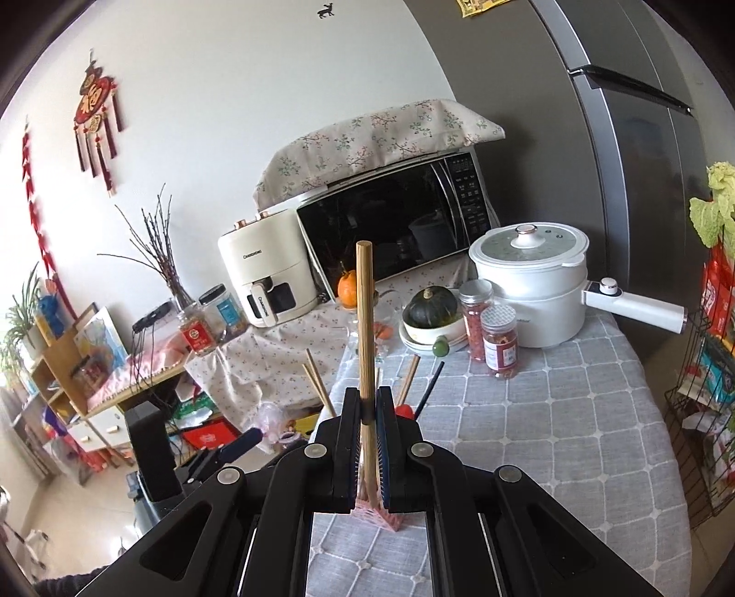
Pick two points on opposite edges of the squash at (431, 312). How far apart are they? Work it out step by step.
Physical size ≈ 8.6 cm
Endpoints: (431, 286), (431, 328)
Apparent size = 328 − 286 = 42 px
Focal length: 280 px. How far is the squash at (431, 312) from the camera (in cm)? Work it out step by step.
Distance from the camera = focal length × physical size ÷ apparent size = 280 × 8.6 ÷ 42 = 57.3 cm
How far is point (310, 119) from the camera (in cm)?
75.2
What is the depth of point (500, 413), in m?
0.39
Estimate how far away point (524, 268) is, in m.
0.38
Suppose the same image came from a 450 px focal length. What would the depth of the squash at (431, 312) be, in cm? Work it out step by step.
Distance from the camera = focal length × physical size ÷ apparent size = 450 × 8.6 ÷ 42 = 92.1 cm
